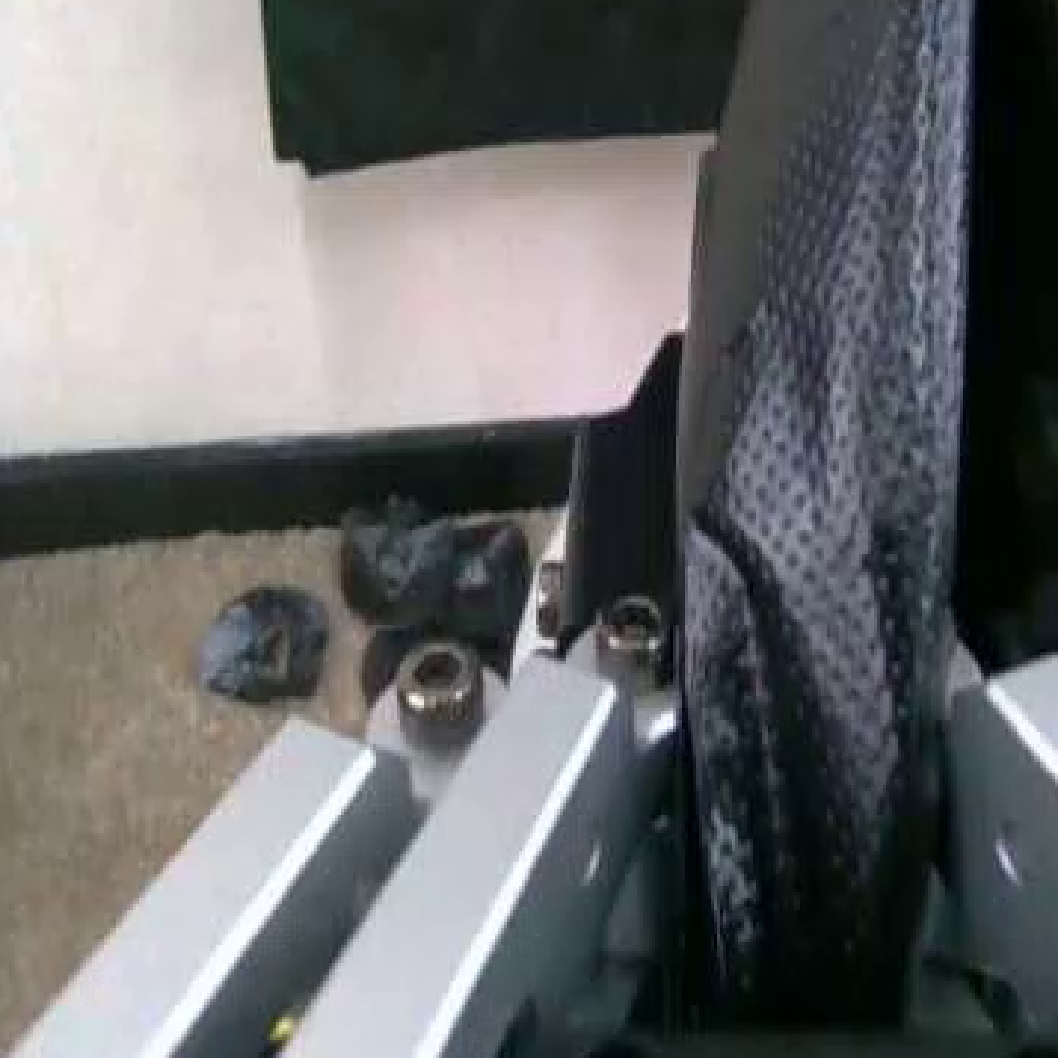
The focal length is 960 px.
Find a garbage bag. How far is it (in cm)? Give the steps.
Location: (265, 647)
Opposite edges: (203, 643), (324, 643)
Span in pixels = 324 - 203 = 121 px
Actual span ≈ 6.0 cm
Distance from the camera = focal length × actual span / span in pixels = 960 × 6.0 / 121 = 47.6 cm
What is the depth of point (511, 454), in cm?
55.5
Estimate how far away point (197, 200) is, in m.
0.418
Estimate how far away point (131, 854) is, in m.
0.431
